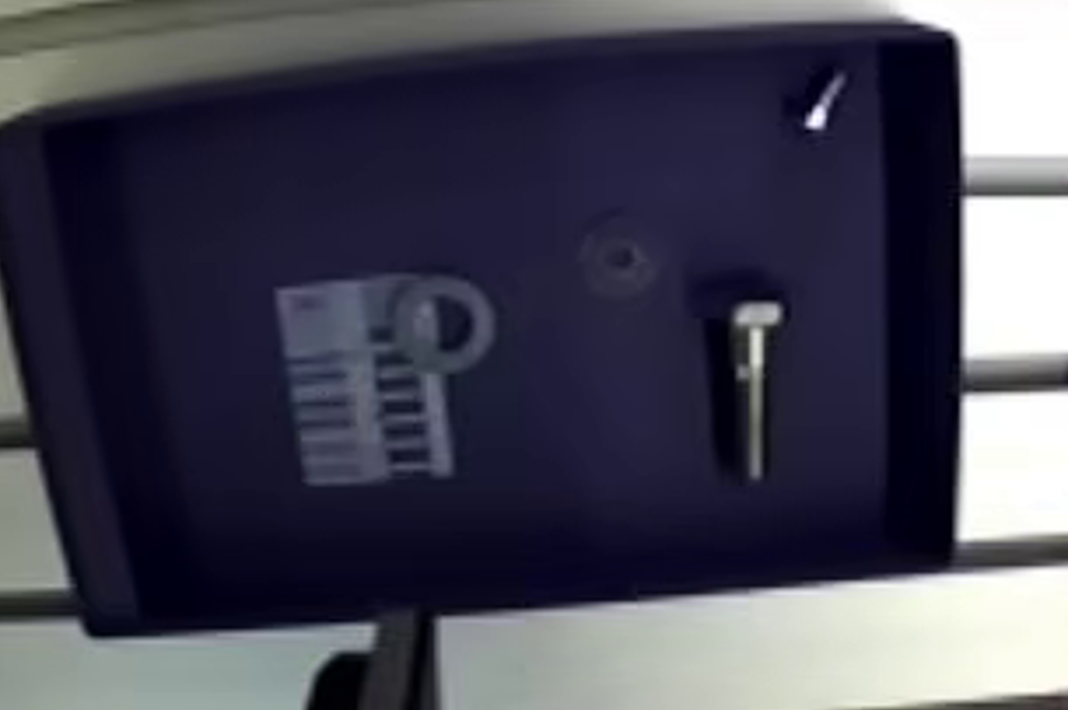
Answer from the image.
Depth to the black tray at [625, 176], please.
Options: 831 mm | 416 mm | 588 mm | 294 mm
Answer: 294 mm
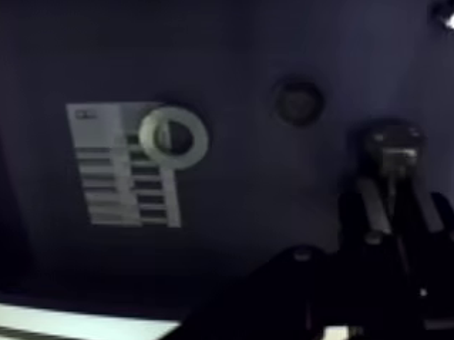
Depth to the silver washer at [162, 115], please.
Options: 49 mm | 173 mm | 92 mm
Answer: 173 mm
